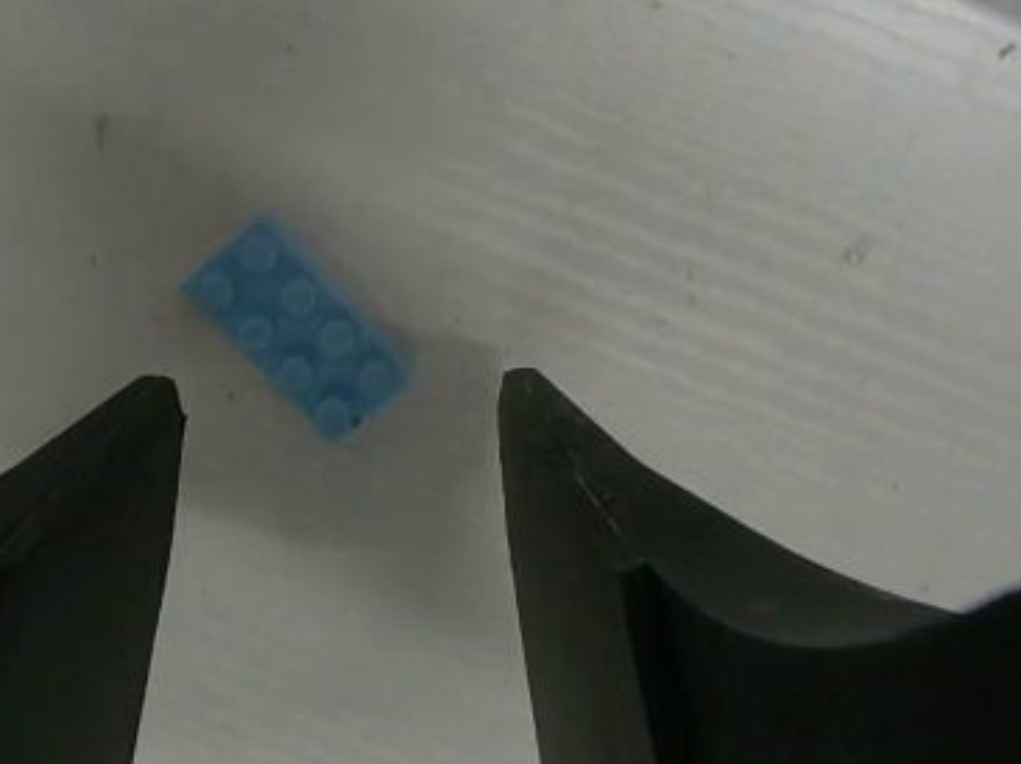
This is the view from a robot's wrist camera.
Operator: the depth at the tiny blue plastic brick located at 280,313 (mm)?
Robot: Somewhere near 155 millimetres.
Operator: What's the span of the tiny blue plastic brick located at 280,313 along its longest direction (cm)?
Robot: My estimate is 3 centimetres.
